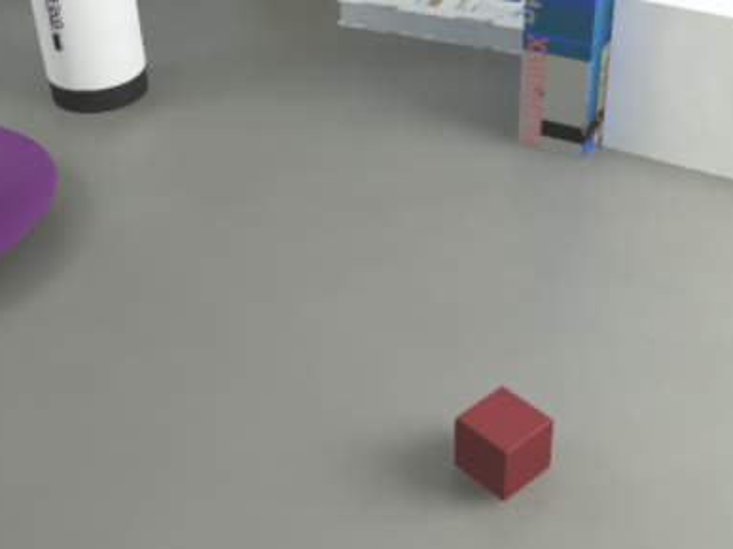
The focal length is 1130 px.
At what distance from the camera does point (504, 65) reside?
671 mm

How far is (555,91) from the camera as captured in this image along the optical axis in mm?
566

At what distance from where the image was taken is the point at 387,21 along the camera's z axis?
2.332 ft

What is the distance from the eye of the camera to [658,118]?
1.853 feet

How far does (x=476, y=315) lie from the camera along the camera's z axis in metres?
0.485

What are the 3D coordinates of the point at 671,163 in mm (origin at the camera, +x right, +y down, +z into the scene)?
(155, -56, 576)

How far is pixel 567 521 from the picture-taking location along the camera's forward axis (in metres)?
0.394

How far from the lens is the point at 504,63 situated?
2.209ft

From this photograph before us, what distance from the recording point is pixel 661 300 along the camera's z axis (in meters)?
0.489

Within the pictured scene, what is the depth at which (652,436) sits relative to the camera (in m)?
0.425
